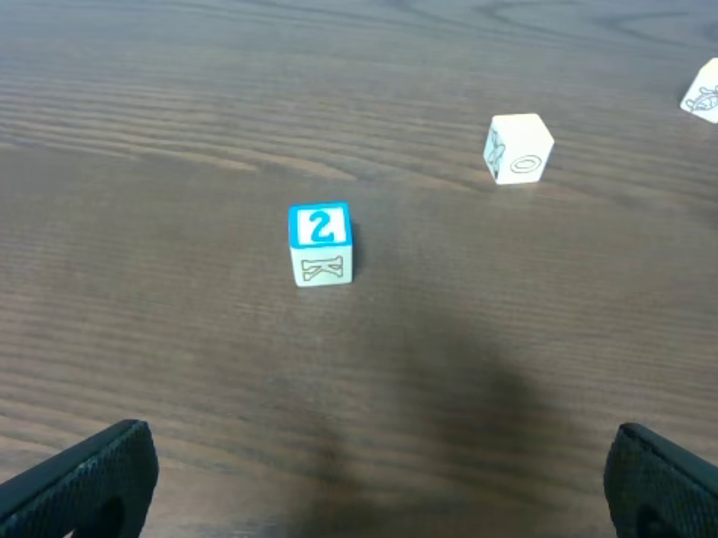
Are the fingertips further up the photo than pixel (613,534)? yes
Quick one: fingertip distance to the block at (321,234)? ~15.3 cm
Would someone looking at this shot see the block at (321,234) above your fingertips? yes
